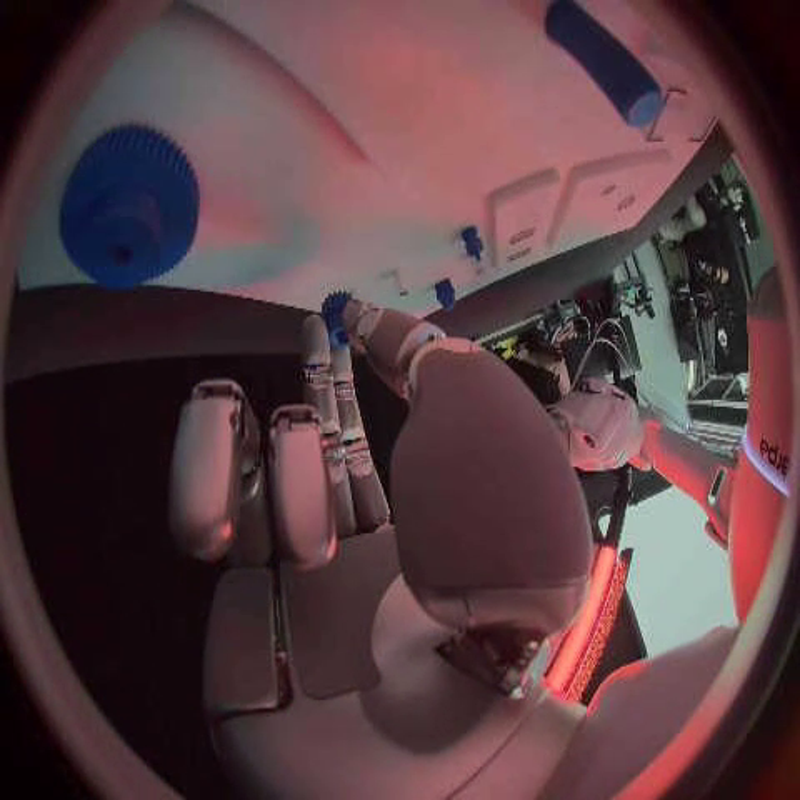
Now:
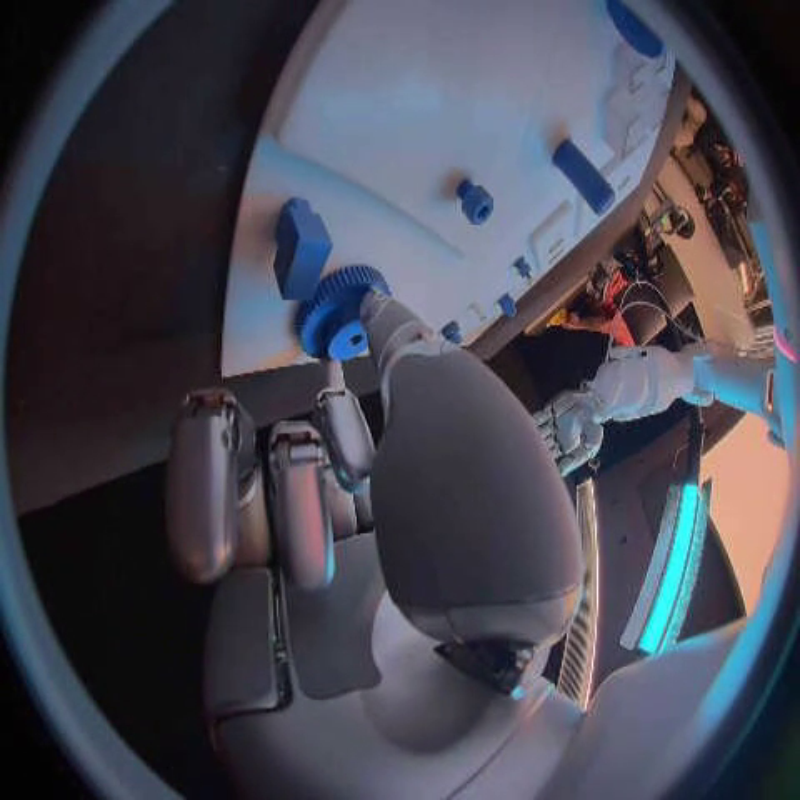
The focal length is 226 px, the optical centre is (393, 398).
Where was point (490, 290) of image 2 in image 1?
[423, 259]
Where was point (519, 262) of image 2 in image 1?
[468, 232]
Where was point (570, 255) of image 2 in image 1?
[534, 271]
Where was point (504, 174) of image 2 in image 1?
out of view
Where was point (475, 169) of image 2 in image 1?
out of view
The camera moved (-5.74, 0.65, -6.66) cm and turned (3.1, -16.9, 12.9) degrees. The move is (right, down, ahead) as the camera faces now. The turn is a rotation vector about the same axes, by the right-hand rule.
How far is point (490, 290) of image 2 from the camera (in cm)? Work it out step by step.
Match in image 1: (423, 259)
Lens distortion: too large to triangulate
Depth by eye: about 24.0 cm
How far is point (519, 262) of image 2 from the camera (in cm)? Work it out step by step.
Match in image 1: (468, 232)
Lens distortion: too large to triangulate
Depth by eye: about 20.4 cm
